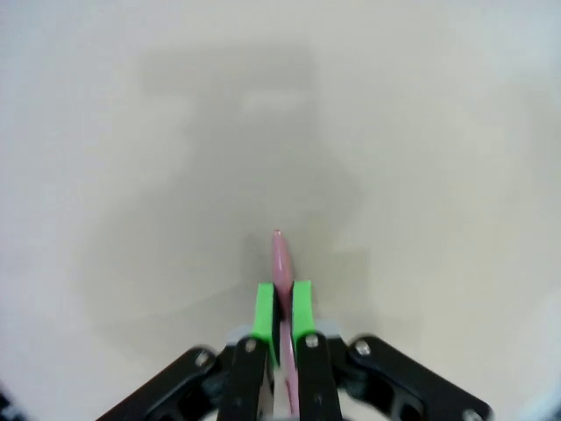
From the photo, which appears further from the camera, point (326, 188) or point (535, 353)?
point (535, 353)

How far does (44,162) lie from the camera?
138mm

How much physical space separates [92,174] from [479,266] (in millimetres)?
235

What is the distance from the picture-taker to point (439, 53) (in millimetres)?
135

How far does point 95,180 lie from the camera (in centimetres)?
14.4

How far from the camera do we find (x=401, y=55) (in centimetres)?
13.5

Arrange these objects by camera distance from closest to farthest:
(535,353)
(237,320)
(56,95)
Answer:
(56,95)
(237,320)
(535,353)

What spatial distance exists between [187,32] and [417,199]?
0.144m

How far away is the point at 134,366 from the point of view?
181mm

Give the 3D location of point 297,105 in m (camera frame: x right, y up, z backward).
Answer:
(0.007, 0.051, -0.141)

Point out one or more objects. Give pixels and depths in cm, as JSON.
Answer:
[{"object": "smooth pinkish-red pen", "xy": [280, 260], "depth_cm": 15.2}]

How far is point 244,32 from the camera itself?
128 millimetres

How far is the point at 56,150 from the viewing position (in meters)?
0.137

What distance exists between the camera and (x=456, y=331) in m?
0.196

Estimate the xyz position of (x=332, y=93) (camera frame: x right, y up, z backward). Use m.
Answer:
(0.024, 0.058, -0.140)

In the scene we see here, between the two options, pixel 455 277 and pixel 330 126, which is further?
pixel 455 277

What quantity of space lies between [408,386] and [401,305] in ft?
0.353

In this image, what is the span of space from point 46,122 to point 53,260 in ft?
0.264
